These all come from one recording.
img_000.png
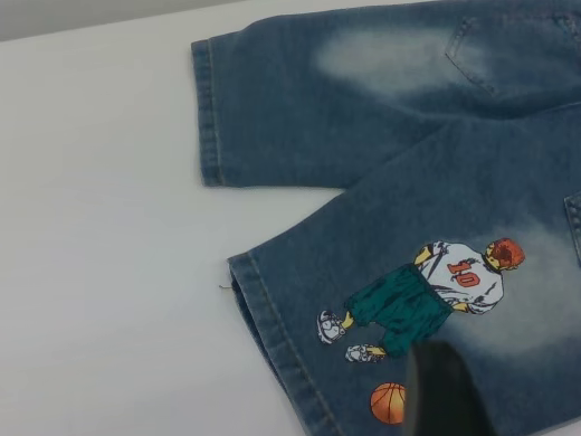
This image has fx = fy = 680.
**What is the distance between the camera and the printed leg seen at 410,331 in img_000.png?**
Around 47.4 centimeters

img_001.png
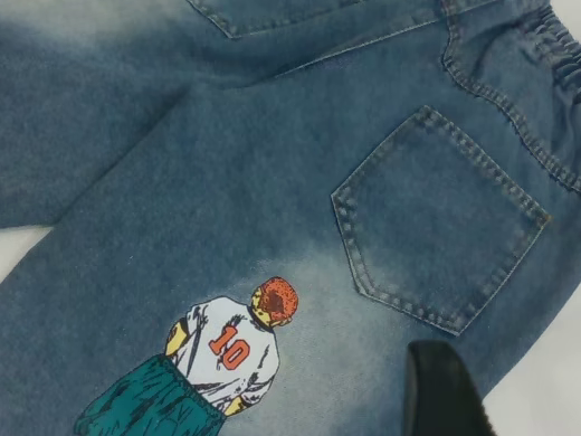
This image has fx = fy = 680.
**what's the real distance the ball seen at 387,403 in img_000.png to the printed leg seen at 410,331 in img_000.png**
Around 5.6 centimeters

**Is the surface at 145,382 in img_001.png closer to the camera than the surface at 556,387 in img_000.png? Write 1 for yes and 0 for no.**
1

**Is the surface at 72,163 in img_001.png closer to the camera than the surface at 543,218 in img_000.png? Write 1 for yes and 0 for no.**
1

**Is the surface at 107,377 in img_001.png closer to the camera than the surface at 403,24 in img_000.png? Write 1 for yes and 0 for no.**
1

